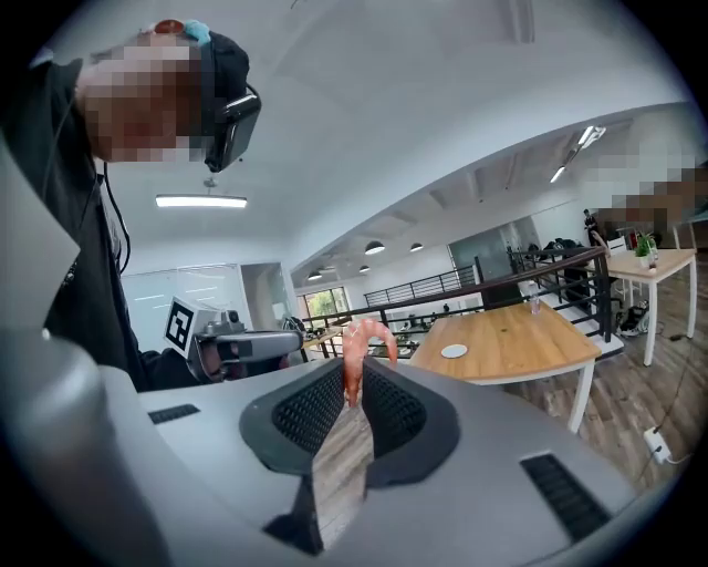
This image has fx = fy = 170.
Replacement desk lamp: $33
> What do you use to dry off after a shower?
A towel
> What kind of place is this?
Office
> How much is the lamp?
The lamp costs $33.
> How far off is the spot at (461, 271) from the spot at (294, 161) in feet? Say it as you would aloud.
twenty feet
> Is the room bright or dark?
Bright
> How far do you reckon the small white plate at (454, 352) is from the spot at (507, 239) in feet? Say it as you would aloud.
twenty feet
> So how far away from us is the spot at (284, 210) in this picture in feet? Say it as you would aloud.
ten feet
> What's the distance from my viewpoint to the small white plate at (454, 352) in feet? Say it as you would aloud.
three feet
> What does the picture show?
A gripper holds a pink shrimp in an office-like room, with a person in a headset at the left and wooden tables on the right.
